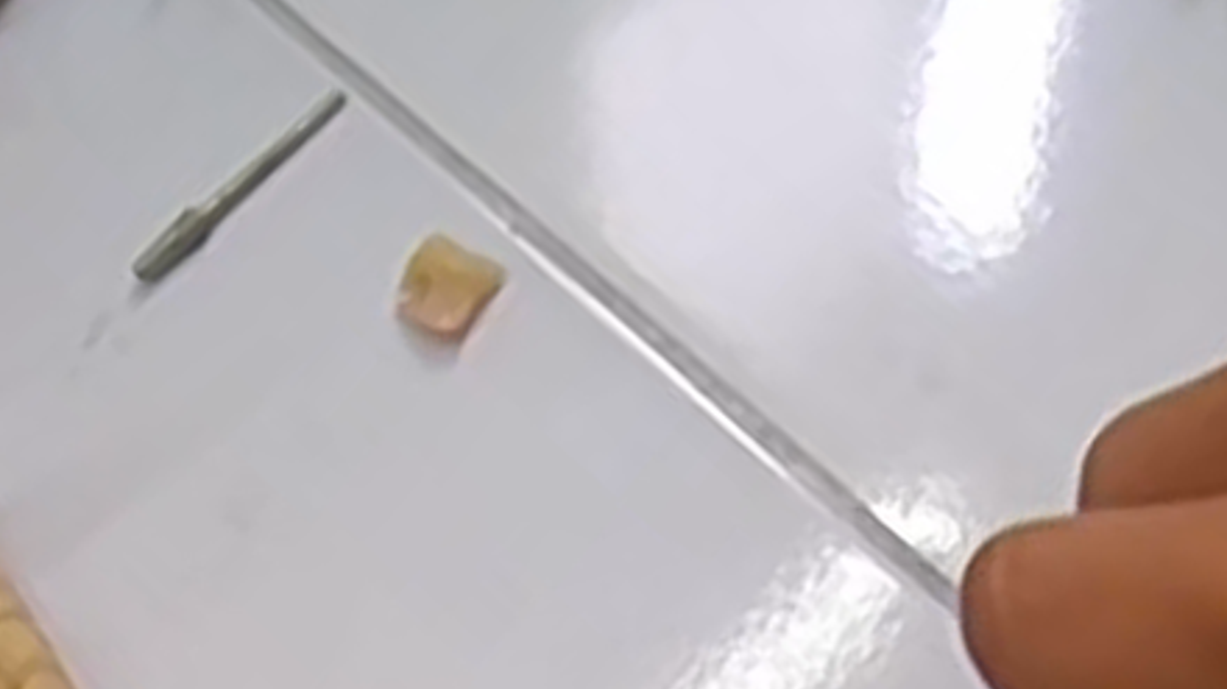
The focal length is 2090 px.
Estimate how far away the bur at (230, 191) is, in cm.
32.2
